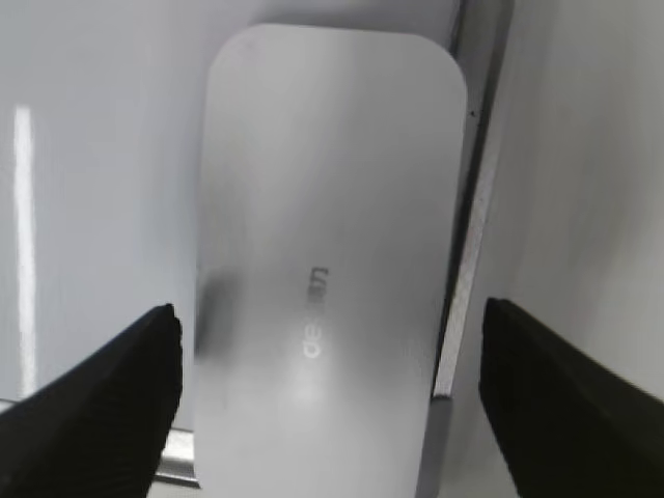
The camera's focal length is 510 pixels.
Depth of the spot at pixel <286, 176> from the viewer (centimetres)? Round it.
It's roughly 13 centimetres from the lens.
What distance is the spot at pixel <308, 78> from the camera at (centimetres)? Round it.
The depth is 13 centimetres.
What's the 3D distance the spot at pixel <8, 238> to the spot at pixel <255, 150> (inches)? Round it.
Estimated: 4 inches.
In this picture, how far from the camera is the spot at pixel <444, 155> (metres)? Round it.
0.13 metres.
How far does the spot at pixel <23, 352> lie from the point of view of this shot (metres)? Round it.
Roughly 0.19 metres from the viewpoint.
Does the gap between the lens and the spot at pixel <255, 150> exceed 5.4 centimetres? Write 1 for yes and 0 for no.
1
